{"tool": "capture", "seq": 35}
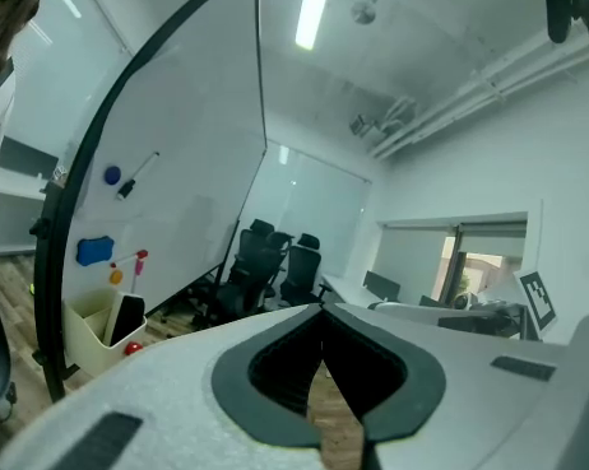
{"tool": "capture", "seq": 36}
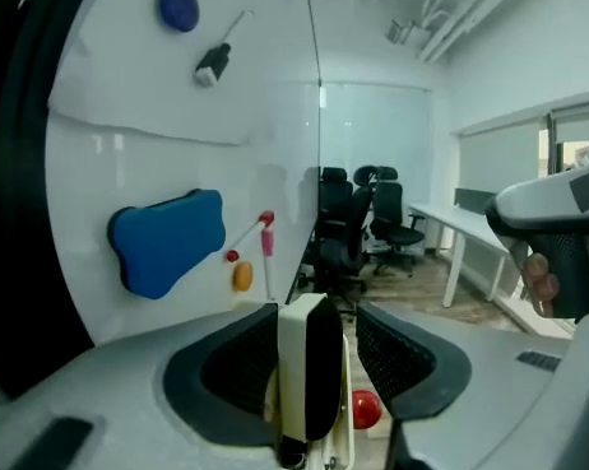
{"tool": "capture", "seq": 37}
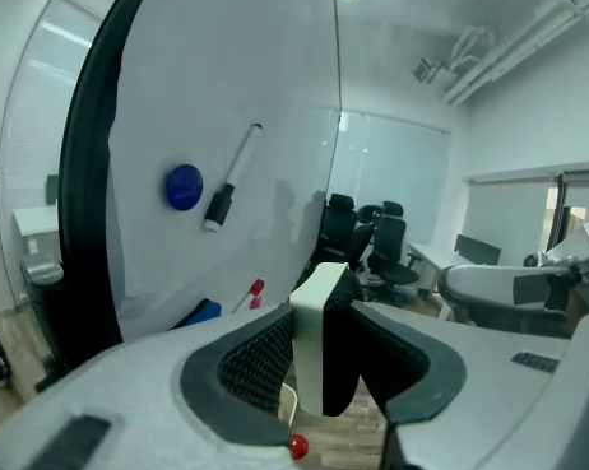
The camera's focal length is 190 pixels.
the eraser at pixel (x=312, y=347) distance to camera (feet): 0.3
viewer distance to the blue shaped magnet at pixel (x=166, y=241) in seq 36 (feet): 0.3
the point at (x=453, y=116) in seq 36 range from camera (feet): 6.1
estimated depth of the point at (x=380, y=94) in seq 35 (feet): 7.8
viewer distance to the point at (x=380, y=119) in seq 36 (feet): 7.0
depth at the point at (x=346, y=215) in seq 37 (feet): 7.7
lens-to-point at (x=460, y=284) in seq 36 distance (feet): 5.7
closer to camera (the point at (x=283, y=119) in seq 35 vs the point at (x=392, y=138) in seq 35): point at (x=392, y=138) in seq 35
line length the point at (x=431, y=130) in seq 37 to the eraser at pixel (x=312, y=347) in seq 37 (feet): 10.3
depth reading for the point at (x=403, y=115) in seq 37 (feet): 6.9
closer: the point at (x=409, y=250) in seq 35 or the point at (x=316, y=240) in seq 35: point at (x=409, y=250) in seq 35
